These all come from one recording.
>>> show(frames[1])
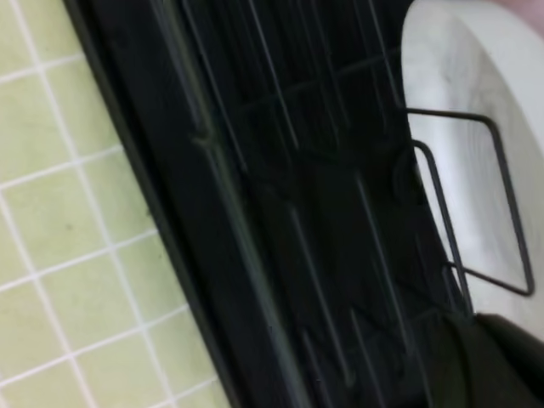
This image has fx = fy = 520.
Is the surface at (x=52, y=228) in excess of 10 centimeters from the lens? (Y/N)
Y.
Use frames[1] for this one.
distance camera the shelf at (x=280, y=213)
31.5 centimeters.
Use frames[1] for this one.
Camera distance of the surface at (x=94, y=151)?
28.1 centimeters.
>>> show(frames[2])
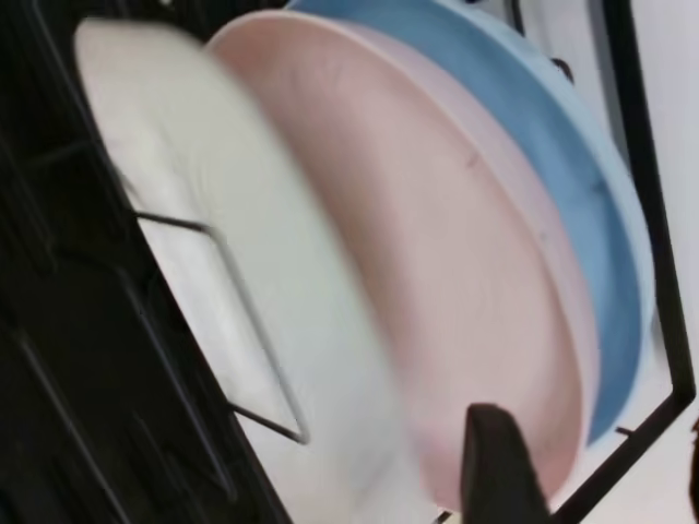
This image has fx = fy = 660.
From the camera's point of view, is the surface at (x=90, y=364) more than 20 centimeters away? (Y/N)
Y.
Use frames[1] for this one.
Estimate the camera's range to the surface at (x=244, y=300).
31.9 centimeters.
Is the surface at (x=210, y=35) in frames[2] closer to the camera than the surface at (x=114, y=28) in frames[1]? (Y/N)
N.
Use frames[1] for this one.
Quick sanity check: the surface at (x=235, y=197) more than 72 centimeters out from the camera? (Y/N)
N.
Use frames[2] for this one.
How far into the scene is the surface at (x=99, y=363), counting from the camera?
30.6 centimeters.
